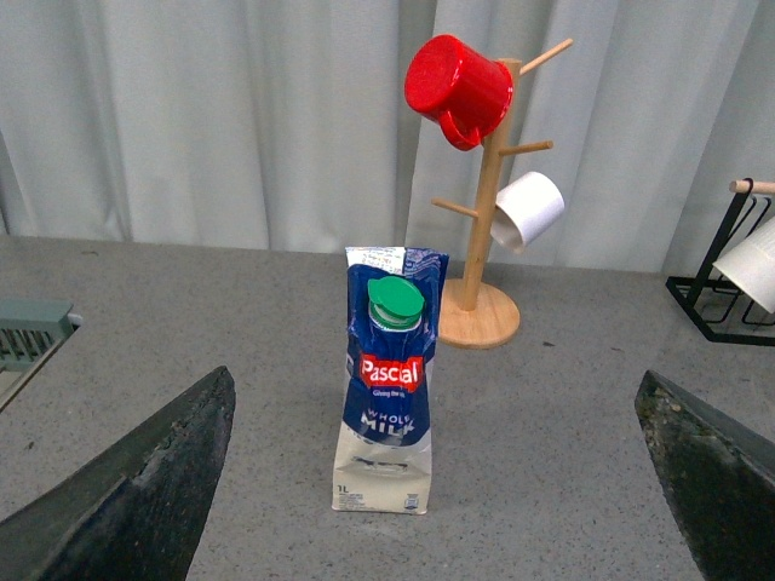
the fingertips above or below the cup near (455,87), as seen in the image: Below.
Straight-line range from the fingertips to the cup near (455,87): 34.5 centimetres.
